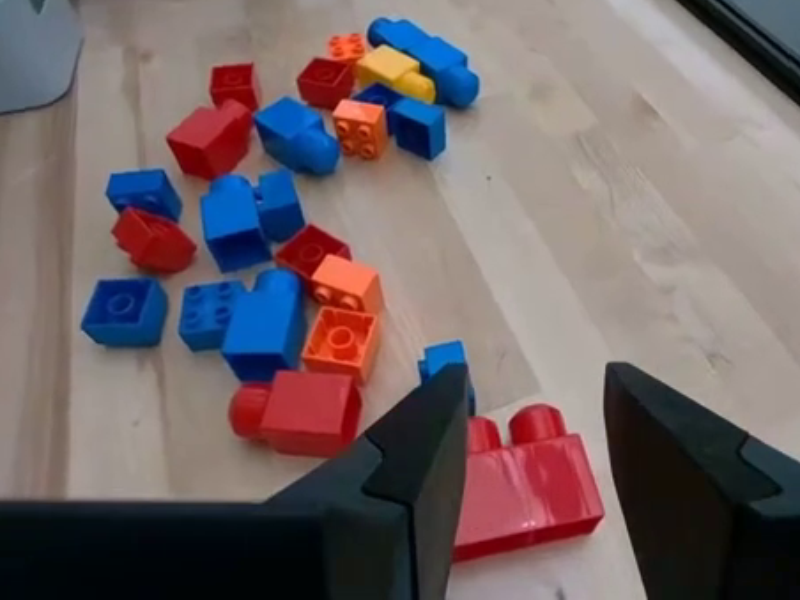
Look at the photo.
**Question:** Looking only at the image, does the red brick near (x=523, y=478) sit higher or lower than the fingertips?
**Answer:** lower

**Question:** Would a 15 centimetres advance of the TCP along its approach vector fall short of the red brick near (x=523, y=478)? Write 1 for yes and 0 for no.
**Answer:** 0

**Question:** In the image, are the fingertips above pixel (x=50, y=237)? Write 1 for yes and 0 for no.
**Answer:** 0

